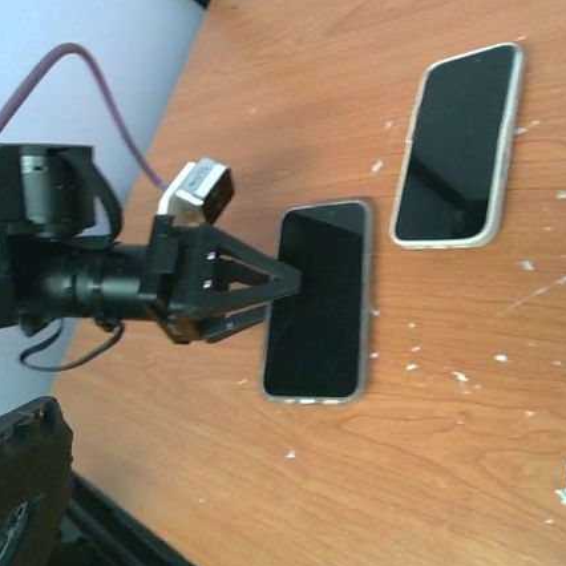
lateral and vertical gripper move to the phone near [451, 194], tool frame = right 8.3 cm and down 5.1 cm
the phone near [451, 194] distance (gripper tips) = 26.7 cm
